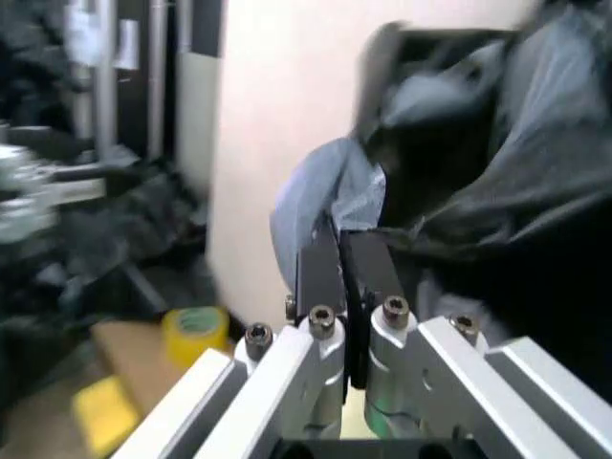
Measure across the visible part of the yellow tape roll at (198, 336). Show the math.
Actual size ≈ 11.9 cm
Edges: (164, 341), (227, 333)
Apparent size = √((227 − 164)² + (341 − 333)²) = 64 px
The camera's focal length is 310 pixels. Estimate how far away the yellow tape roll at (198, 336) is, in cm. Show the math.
Depth = focal length × actual size ÷ apparent size = 310 × 11.9 ÷ 64 = 57.6 cm
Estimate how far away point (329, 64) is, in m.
0.546
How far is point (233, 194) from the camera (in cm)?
72.9
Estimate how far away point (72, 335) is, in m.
0.552
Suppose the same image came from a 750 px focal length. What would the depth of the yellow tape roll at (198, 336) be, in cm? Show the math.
Depth = focal length × actual size ÷ apparent size = 750 × 11.9 ÷ 64 = 139.5 cm
